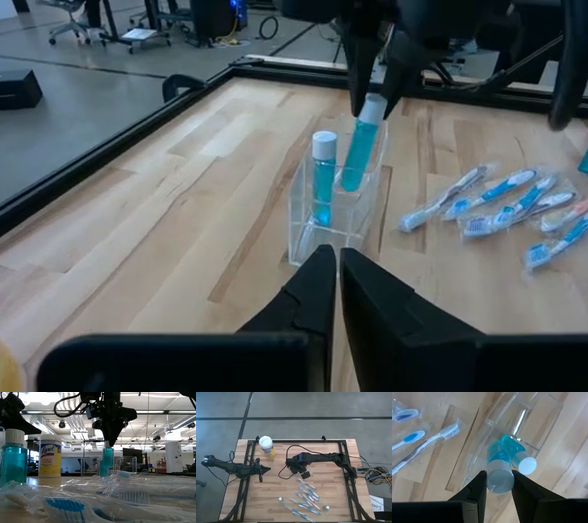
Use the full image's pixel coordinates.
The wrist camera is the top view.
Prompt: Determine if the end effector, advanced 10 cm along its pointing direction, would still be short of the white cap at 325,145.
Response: Yes.

